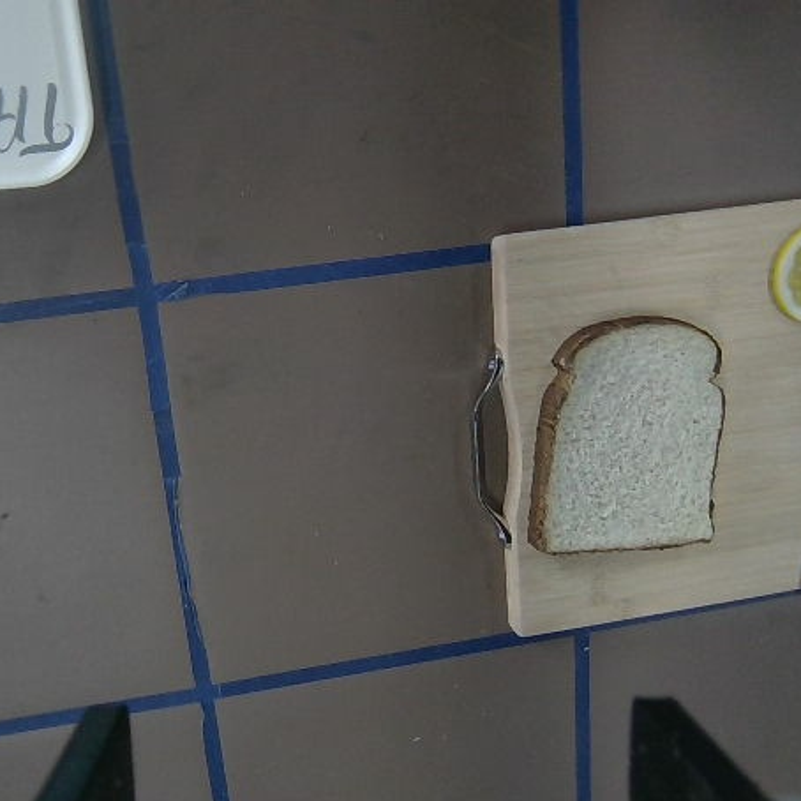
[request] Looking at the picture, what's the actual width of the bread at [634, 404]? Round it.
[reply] roughly 11 cm
